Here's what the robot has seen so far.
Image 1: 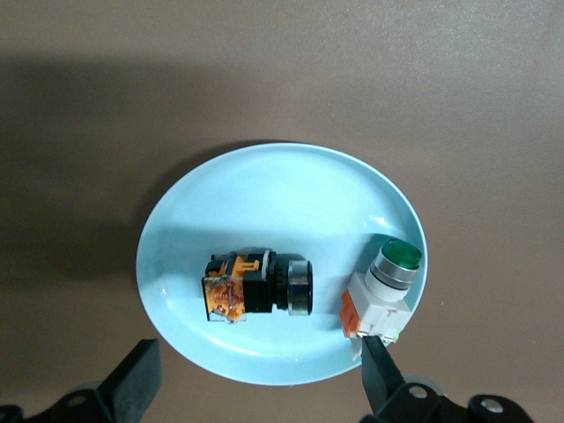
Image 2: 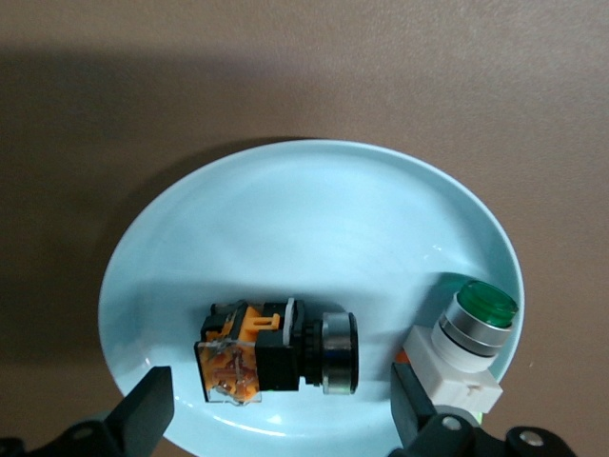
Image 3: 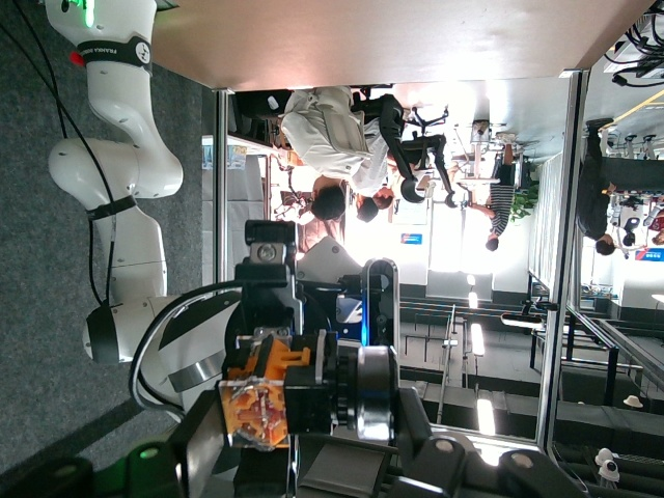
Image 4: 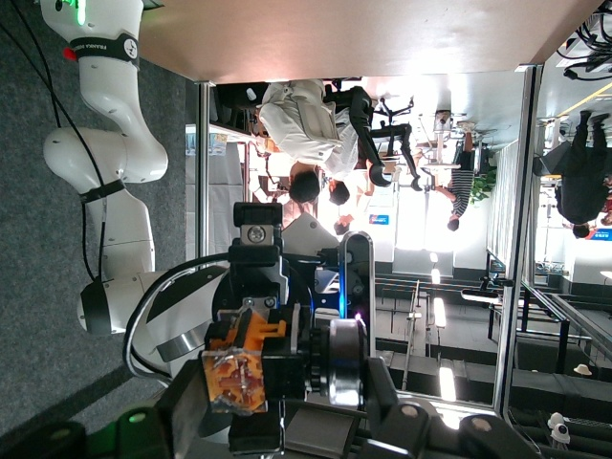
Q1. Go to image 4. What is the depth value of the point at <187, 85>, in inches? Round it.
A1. That's 59 in.

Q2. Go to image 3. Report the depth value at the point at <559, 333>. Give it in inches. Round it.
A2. Estimated at 47 in.

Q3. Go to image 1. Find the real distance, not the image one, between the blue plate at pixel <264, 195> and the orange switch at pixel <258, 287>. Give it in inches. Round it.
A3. Roughly 2 in.

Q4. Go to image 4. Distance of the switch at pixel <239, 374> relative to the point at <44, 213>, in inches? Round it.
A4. I get 41 in.

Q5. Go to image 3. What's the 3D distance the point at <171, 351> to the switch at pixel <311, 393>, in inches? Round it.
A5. Roughly 12 in.

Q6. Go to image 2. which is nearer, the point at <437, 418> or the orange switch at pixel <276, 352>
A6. Closer: the point at <437, 418>

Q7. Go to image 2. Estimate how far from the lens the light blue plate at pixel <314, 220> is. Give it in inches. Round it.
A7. About 6 in.

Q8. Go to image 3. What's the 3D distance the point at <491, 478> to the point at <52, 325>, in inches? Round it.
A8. My estimate is 45 in.

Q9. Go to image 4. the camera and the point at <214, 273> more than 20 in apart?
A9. no

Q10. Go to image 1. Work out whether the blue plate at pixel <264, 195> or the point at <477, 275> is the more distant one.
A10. The point at <477, 275> is the more distant one.

